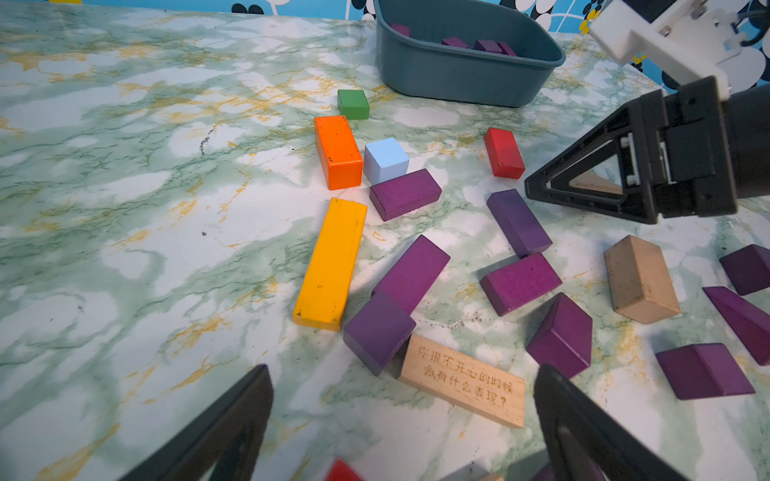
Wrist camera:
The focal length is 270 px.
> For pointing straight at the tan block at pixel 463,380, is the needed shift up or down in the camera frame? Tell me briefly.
I'd say down.
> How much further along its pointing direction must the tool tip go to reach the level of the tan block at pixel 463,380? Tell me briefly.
About 4.2 cm, forward only.
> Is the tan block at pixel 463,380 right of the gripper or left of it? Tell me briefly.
Right, that's it.
